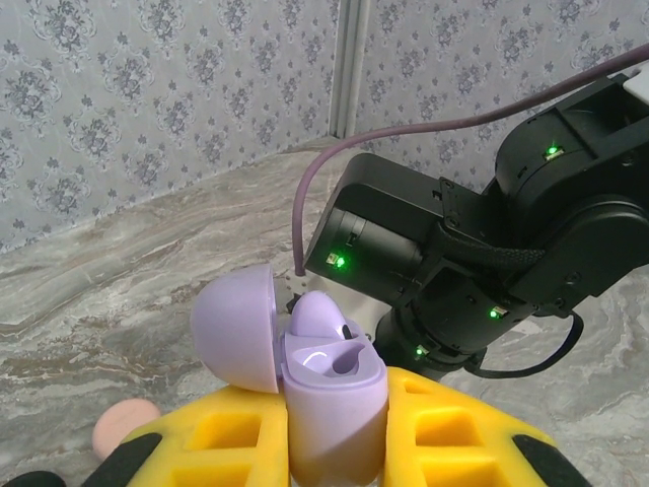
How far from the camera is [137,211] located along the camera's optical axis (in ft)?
1.828

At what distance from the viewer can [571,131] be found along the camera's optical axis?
157 mm

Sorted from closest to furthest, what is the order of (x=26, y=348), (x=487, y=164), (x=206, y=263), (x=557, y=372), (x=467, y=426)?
(x=467, y=426), (x=26, y=348), (x=557, y=372), (x=206, y=263), (x=487, y=164)

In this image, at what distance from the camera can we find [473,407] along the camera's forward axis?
0.072m

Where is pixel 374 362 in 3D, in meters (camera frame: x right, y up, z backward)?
(0.010, -0.022, -0.075)

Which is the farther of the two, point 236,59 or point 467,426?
point 236,59

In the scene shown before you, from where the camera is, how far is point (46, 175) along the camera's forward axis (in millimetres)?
483

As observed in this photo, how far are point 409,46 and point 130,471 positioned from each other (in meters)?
0.798

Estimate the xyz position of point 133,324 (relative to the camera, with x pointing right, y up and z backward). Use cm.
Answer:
(-19.2, -8.2, -40.2)

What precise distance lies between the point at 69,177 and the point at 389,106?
22.79 inches

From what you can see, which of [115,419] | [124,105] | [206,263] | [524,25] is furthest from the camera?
[524,25]

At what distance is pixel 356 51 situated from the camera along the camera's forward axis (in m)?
0.782

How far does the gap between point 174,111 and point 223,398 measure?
58.5 centimetres

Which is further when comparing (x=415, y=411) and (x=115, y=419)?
(x=115, y=419)

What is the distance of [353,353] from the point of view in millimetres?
80

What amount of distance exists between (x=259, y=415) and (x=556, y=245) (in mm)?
139

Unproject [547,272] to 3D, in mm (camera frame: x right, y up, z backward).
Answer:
(94, -12, -165)

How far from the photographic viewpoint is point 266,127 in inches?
28.87

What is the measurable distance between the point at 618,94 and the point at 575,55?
0.535 metres

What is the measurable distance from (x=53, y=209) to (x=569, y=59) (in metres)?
0.745

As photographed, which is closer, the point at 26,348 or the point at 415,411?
the point at 415,411

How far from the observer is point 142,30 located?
0.493 meters

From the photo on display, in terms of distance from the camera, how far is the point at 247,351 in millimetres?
70
